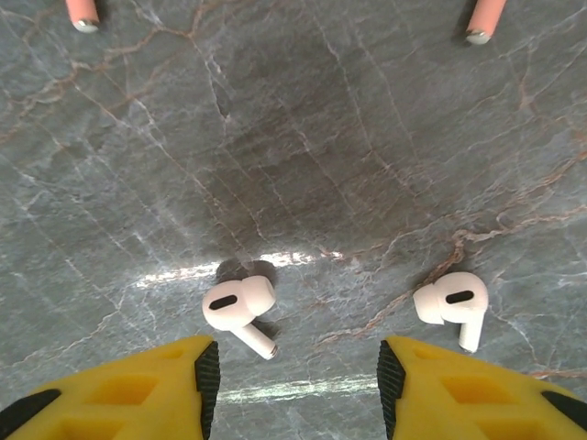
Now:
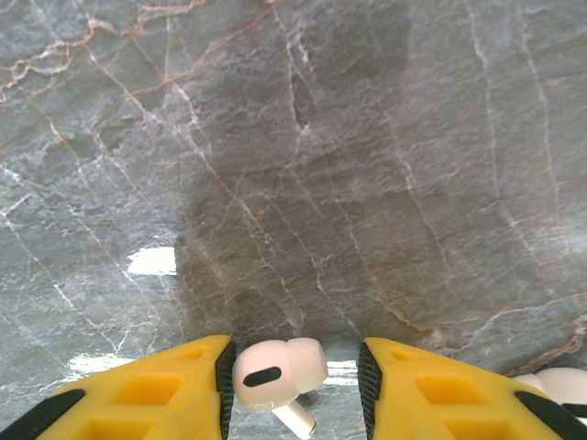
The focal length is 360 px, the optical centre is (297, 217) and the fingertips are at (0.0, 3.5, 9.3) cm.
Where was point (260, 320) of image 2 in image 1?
[221, 267]
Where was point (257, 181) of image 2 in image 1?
[201, 160]
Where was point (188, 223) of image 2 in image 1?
[158, 197]
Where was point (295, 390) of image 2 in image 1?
[251, 313]
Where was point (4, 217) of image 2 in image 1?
[25, 211]
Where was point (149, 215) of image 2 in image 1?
[130, 195]
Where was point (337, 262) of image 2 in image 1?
[268, 213]
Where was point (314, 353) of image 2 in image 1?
[264, 287]
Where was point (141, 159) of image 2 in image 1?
[119, 154]
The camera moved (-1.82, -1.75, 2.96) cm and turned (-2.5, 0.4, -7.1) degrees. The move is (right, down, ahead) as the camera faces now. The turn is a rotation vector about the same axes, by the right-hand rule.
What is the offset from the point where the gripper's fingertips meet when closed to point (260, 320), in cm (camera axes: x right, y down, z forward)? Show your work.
Match in image 1: (221, 267)
Lens distortion: small
Corrected for the turn = (221, 267) rotated by (2.5, -0.4, 7.1) degrees = (214, 241)
Parallax in y = 241 - 320 = -79 px
Pixels from centre = 241 - 217 = 24 px
Depth = (focal length * move down - pixels from centre * move ahead) / parallax = (360 * (-1.75) - 24 * 2.96) / (-79) = (-630 - 71.04) / (-79) = -701.04 / (-79) = 8.9 cm
Right of the camera = (x - centre x) * depth / focal length = (260 - 297) * 8.9 / 360 = -0.9 cm
Down from the camera = (y - centre y) * depth / focal length = (320 - 217) * 8.9 / 360 = 2.5 cm
From the fingertips = (right, down, depth) - fingertips = (-0.9, 2.5, 8.9) - (0.0, 3.5, 9.3) = (-0.9, -1.0, -0.4) cm
Between the fingers? maybe
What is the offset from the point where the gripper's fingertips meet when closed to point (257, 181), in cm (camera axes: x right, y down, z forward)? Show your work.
Match in image 1: (201, 160)
Lens distortion: small
Corrected for the turn = (201, 160) rotated by (2.5, -0.4, 7.1) degrees = (206, 132)
Parallax in x = 206 - 257 = -51 px
Pixels from centre = 206 - 297 = -91 px
Depth = (focal length * move right - pixels from centre * move ahead) / parallax = (360 * (-1.82) - (-91) * 2.96) / (-51) = (-655.2 - (-269.36)) / (-51) = -385.84 / (-51) = 7.6 cm
Right of the camera = (x - centre x) * depth / focal length = (257 - 297) * 7.6 / 360 = -0.8 cm
Down from the camera = (y - centre y) * depth / focal length = (181 - 217) * 7.6 / 360 = -0.8 cm
From the fingertips = (right, down, depth) - fingertips = (-0.8, -0.8, 7.6) - (0.0, 3.5, 9.3) = (-0.8, -4.3, -1.7) cm
Between the fingers? no
